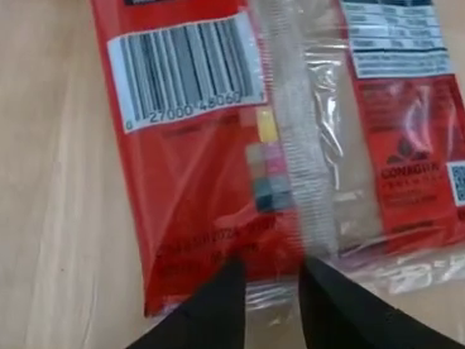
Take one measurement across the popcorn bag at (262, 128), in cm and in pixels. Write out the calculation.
True span ≈ 10.0 cm
Endpoints: (120, 153), (459, 95)
Span in pixels = sqrt((459 - 120)^2 + (153 - 95)^2) = 344 px
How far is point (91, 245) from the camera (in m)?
0.102
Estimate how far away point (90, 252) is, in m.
0.102
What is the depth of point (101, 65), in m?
0.116
